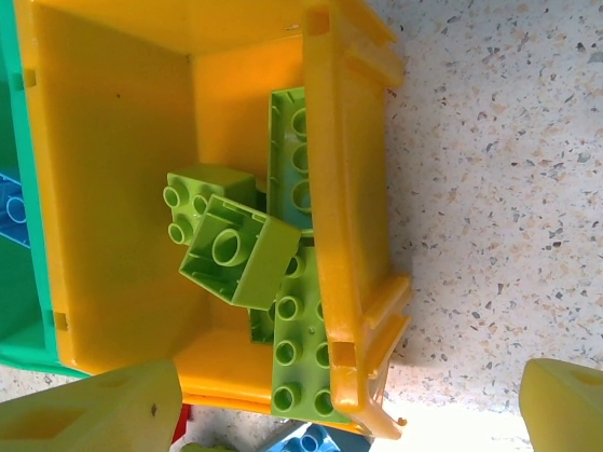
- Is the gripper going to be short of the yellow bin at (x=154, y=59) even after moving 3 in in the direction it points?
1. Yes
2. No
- 1.
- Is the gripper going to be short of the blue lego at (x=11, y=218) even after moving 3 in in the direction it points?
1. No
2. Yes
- 2.
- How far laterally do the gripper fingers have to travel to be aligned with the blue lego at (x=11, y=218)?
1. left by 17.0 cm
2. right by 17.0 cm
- 1.
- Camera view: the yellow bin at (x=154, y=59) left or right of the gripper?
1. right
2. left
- 2.
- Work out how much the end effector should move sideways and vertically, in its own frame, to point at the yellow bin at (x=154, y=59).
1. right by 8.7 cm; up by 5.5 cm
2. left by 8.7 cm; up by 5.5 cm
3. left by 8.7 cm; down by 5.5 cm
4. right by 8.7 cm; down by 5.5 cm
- 2.
